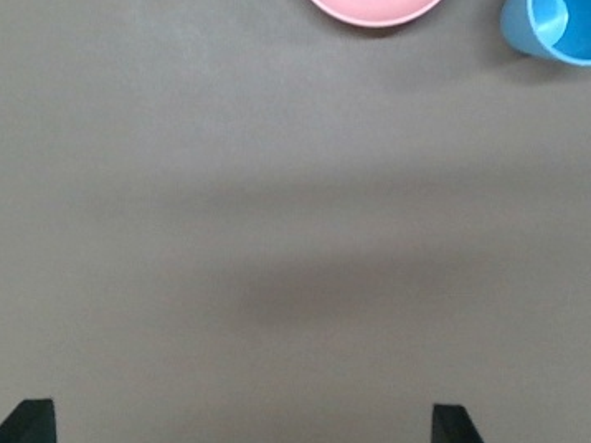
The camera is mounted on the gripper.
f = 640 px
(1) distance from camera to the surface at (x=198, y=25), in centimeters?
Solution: About 51.4 cm
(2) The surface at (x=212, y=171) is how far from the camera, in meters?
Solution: About 0.537 m
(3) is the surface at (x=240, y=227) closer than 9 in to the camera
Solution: No
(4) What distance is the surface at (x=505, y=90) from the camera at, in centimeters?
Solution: About 52.1 cm
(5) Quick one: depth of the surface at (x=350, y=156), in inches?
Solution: About 21.0 in
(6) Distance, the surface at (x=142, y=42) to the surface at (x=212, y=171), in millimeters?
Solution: About 120 mm
